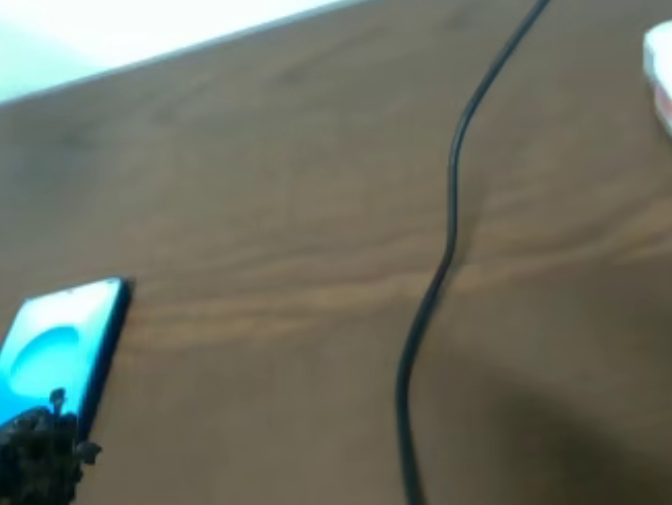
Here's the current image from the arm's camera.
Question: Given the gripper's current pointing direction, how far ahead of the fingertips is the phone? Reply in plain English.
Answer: 0.227 m.

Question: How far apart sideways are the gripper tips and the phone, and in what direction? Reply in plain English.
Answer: Roughly 0.179 m left for the phone.

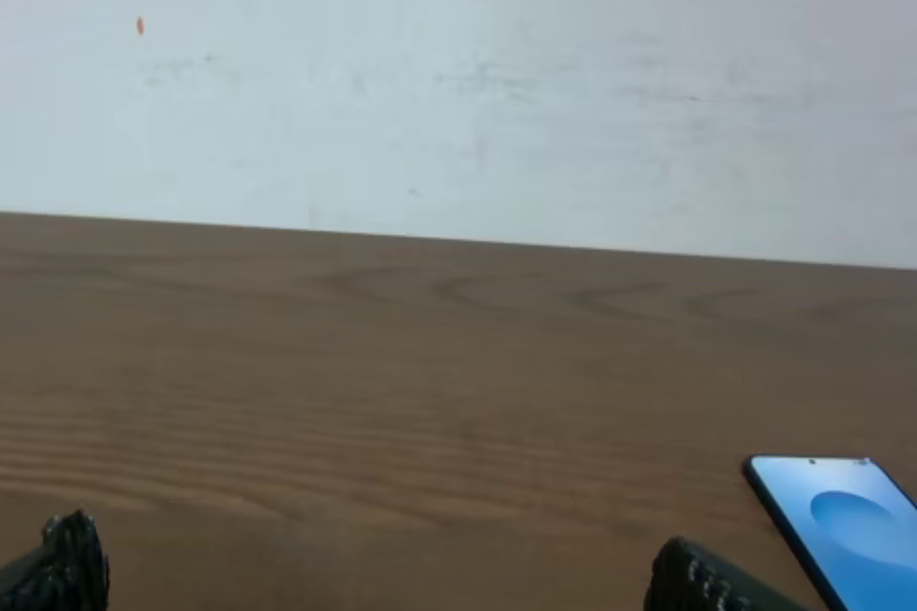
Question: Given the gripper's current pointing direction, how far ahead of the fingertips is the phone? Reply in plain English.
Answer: 0.144 m.

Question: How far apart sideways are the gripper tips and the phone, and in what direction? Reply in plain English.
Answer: Roughly 0.237 m right for the phone.

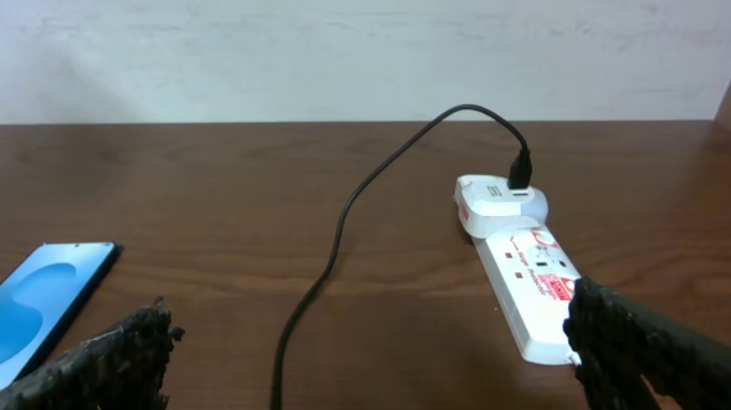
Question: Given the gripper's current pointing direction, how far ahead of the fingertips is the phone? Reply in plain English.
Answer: 0.141 m.

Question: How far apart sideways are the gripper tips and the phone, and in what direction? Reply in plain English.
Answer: Roughly 0.242 m left for the phone.

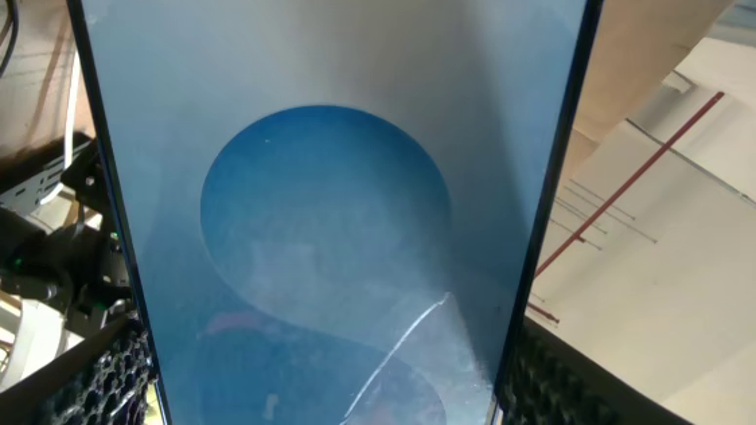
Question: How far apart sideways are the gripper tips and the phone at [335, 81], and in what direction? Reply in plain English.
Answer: Roughly 0.002 m right for the phone.

